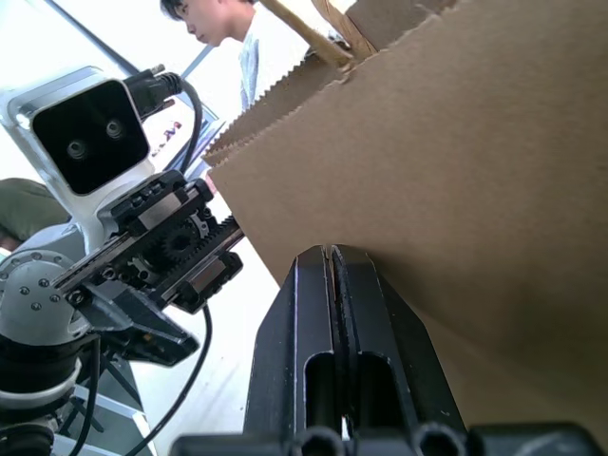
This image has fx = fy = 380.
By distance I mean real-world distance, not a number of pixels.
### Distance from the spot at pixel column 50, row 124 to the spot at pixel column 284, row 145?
9.6 cm

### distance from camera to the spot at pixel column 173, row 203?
15.6 cm

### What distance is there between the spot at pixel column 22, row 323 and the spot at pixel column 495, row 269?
24.0 cm

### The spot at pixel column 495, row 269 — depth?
7.3 cm

